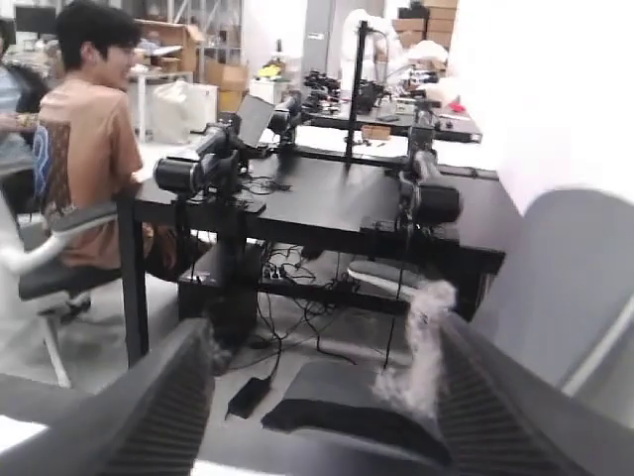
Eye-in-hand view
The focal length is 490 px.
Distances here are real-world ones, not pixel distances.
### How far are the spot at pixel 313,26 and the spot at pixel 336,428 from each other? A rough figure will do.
Around 4.8 m

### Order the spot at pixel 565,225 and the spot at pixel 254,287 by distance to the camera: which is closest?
The spot at pixel 565,225

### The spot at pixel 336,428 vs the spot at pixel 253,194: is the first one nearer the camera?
Yes

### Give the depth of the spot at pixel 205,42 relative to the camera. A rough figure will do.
Around 5.6 m

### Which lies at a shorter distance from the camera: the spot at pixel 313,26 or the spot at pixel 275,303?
The spot at pixel 275,303

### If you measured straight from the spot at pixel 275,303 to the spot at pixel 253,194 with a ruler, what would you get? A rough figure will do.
Around 0.9 m

